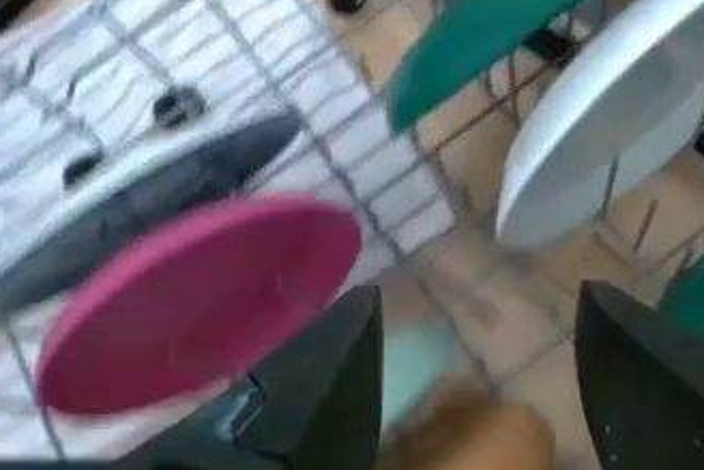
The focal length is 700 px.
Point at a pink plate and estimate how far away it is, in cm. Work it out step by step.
Position in the image: (215, 286)
Edge pixels: (37, 372), (357, 229)
Size in the image = sqrt((357 - 37)**2 + (372 - 229)**2) = 350 px
True size ~ 17.2 cm
Distance = focal length * true size / size in the image = 700 * 17.2 / 350 = 34.4 cm
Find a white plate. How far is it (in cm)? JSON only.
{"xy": [625, 112], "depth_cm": 37.0}
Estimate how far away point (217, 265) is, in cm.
34.4
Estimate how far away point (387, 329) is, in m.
0.519
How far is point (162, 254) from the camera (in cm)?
31.9
